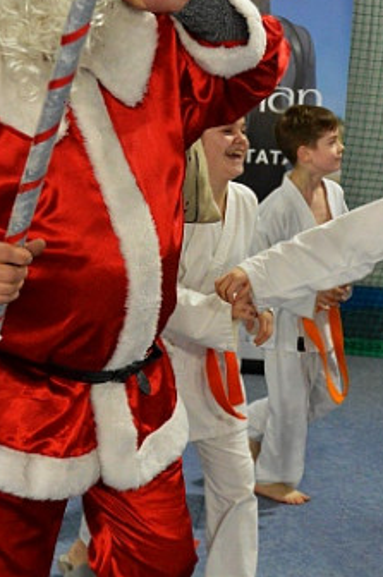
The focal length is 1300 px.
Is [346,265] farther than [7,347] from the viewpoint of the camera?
Yes

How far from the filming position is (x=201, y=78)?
2674 millimetres

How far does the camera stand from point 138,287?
246cm

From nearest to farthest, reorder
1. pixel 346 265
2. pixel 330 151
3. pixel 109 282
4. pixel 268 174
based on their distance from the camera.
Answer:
1. pixel 109 282
2. pixel 346 265
3. pixel 330 151
4. pixel 268 174

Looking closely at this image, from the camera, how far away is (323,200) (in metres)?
4.65

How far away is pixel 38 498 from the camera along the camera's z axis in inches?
98.2

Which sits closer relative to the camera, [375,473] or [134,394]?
[134,394]

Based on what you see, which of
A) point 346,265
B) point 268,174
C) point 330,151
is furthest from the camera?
point 268,174

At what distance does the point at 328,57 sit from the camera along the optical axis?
6.45 metres

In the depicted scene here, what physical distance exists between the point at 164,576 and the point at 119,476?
240mm

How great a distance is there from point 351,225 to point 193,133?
803 mm

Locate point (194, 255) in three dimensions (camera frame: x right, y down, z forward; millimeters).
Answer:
(9, -91, 3524)

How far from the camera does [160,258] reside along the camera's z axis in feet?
8.19

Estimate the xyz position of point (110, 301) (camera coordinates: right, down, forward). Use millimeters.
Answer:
(-151, 24, 2442)

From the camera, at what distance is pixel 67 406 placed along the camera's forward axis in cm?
251

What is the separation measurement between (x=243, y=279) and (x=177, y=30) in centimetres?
86

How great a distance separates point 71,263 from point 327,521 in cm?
232

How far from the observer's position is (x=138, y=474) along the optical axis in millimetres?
2564

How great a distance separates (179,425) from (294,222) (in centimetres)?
193

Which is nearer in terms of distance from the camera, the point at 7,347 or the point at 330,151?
the point at 7,347

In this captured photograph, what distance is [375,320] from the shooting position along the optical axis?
7.06m

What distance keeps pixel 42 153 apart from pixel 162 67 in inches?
24.4

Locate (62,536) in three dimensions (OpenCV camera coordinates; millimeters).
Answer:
(-413, 795, 4194)
